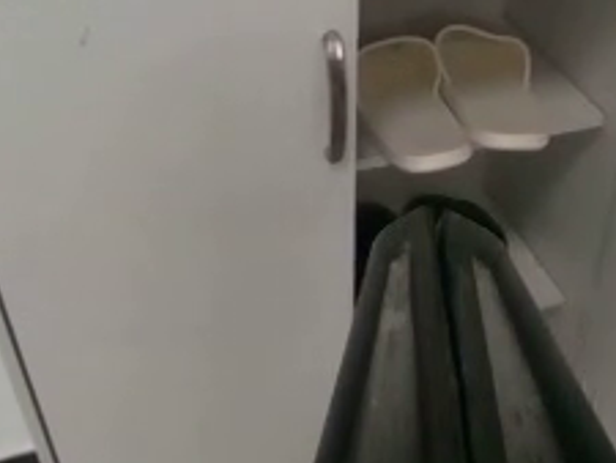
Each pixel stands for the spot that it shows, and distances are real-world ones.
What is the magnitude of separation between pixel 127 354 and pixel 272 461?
8.29 inches

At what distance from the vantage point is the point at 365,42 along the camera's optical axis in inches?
35.19

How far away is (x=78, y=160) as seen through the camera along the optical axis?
55.0 centimetres

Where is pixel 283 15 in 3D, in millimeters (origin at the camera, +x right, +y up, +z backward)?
(-13, 126, -536)

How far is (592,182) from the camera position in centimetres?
81.3

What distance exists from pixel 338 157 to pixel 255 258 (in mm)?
99

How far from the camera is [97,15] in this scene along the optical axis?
19.76 inches

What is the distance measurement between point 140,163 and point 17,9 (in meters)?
0.12

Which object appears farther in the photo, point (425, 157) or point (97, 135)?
point (425, 157)

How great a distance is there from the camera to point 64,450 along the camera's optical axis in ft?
2.29

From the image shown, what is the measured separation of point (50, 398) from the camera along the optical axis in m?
0.66

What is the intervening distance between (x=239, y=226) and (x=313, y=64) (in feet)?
0.42

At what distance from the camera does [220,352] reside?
69.3cm

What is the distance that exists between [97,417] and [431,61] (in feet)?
1.32

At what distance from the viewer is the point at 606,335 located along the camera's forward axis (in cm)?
84.2

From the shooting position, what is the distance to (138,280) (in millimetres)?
621

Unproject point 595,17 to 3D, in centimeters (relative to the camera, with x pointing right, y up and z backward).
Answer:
(24.6, 18.1, -75.7)

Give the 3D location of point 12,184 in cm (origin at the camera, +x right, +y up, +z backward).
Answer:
(-17.4, 2.7, -54.4)

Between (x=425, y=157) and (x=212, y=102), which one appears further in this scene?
(x=425, y=157)

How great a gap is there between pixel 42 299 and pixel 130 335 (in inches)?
2.94
